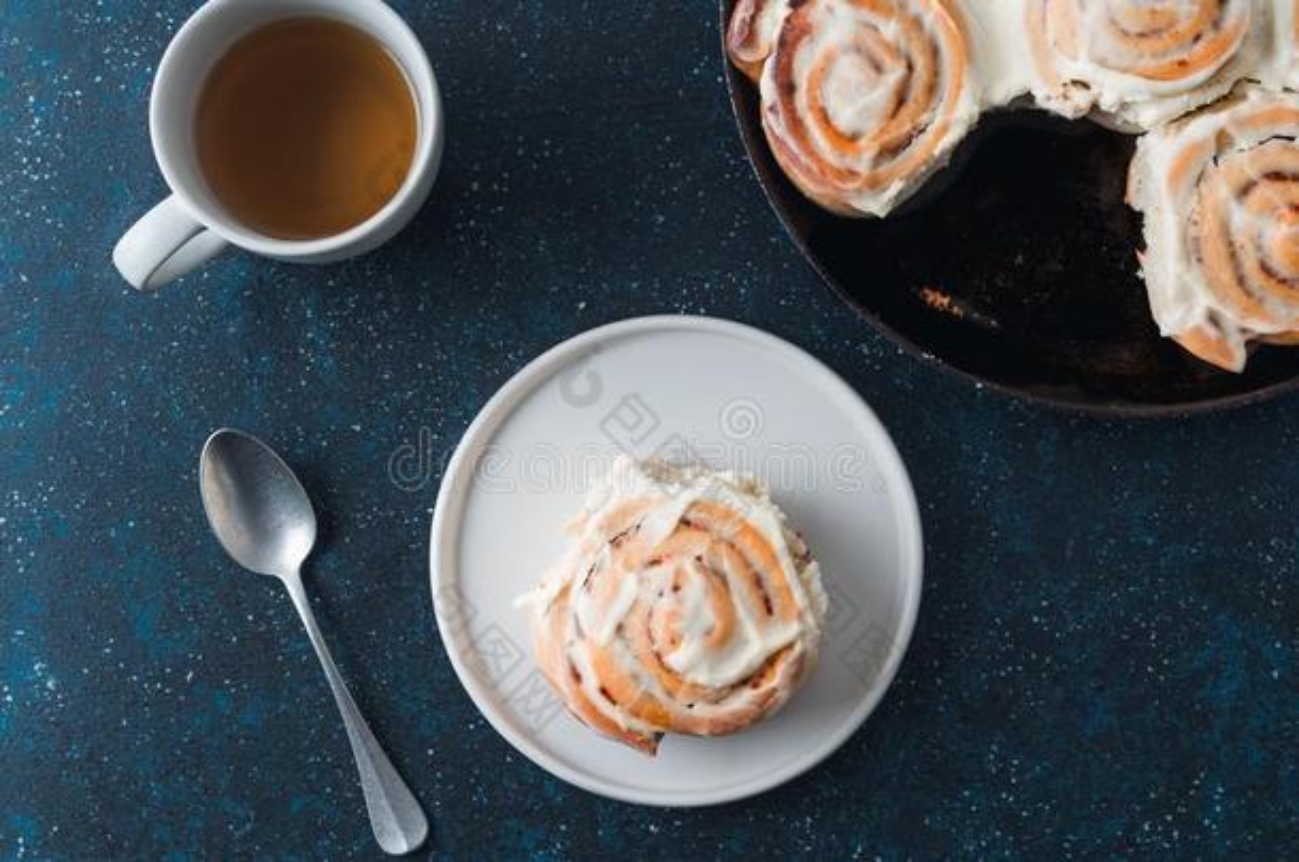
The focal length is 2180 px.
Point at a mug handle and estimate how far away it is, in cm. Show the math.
Position in the image: (165, 245)
Opposite edges: (116, 264), (207, 228)
Span in pixels = √((207 - 116)² + (264 - 228)²) = 98 px
Physical span ≈ 2.9 cm
Depth = focal length · physical span / span in pixels = 2180 · 2.9 / 98 = 64.5 cm
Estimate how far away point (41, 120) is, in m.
0.700
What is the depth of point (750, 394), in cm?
67.3
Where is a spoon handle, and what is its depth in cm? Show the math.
Position in the image: (367, 754)
Opposite edges: (290, 577), (412, 850)
Span in pixels = √((412 - 290)² + (850 - 577)²) = 299 px
Physical span ≈ 9.4 cm
Depth = focal length · physical span / span in pixels = 2180 · 9.4 / 299 = 68.5 cm
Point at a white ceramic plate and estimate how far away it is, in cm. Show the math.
Position in the image: (716, 428)
Opposite edges: (435, 526), (921, 548)
Span in pixels = √((921 - 435)² + (548 - 526)²) = 486 px
Physical span ≈ 15.1 cm
Depth = focal length · physical span / span in pixels = 2180 · 15.1 / 486 = 67.7 cm
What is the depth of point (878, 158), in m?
0.619
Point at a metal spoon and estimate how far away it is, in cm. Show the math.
Position in the image: (280, 552)
Opposite edges: (224, 428), (412, 850)
Span in pixels = √((412 - 224)² + (850 - 428)²) = 462 px
Physical span ≈ 14.6 cm
Depth = focal length · physical span / span in pixels = 2180 · 14.6 / 462 = 68.9 cm
